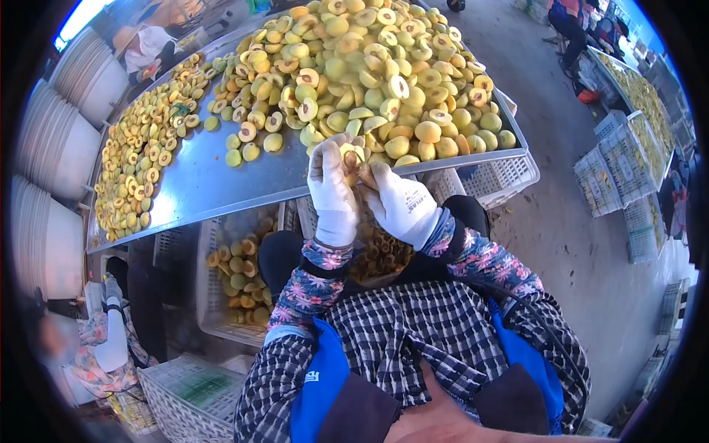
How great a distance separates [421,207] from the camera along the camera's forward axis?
1.004 ft

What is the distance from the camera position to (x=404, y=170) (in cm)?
46.8

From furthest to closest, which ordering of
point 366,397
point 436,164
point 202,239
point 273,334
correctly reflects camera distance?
point 202,239 > point 436,164 > point 273,334 > point 366,397

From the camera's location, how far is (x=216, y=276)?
28.46 inches

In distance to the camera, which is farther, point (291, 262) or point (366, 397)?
point (291, 262)

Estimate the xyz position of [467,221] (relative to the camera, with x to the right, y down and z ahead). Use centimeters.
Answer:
(23.7, 2.0, 45.5)

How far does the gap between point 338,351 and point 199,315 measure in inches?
27.57

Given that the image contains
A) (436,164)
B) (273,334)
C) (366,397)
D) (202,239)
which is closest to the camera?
(366,397)

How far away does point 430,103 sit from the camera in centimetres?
50.2

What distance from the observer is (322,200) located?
0.290 m

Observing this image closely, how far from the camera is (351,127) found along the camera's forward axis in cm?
50.3

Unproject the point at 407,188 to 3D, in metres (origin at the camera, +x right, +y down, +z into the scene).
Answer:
(0.067, -0.034, 0.304)

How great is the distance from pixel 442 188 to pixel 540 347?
2.258 ft

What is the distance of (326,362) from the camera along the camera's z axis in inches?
8.55

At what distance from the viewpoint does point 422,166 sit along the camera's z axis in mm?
471

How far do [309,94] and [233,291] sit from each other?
69.2 cm

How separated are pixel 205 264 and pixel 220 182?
1.079ft

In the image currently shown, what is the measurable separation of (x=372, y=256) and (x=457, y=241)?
0.419 meters

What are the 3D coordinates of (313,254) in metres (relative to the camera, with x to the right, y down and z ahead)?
(-0.062, 0.058, 0.308)

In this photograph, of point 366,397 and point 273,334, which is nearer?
point 366,397

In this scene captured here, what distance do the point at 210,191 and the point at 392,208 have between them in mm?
575

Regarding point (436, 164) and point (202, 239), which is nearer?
point (436, 164)

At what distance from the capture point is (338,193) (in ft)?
0.923
